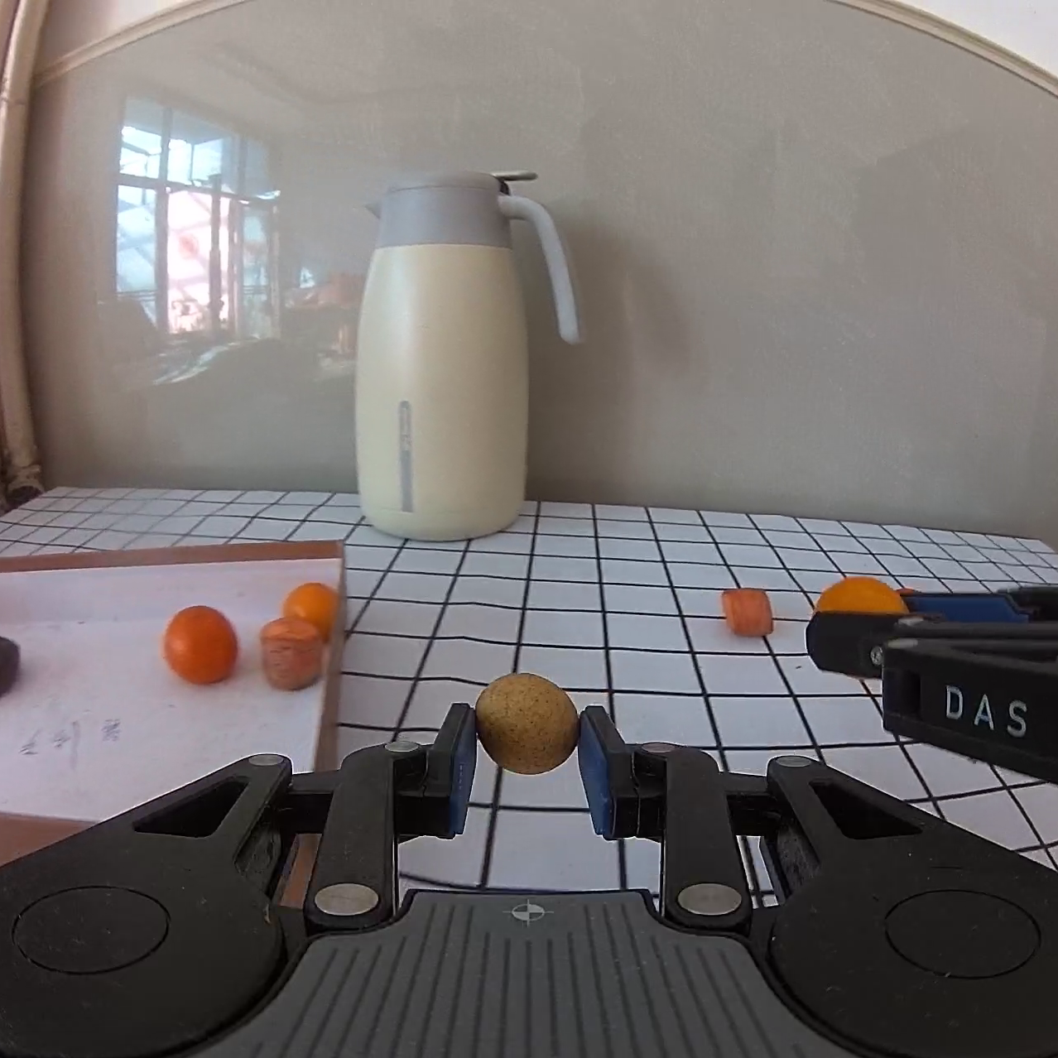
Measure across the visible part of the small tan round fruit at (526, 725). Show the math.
Actual size ≈ 2.5 cm
Edge pixels: (526, 674), (526, 774)
Apparent size = 774 − 674 = 100 px
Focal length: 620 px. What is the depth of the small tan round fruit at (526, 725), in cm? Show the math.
Distance from the camera = focal length × actual size ÷ apparent size = 620 × 2.5 ÷ 100 = 15.5 cm
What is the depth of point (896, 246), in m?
0.465
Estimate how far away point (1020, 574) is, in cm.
44.5
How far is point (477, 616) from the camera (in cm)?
36.6
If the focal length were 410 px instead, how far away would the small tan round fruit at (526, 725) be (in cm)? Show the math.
Distance from the camera = focal length × actual size ÷ apparent size = 410 × 2.5 ÷ 100 = 10.2 cm
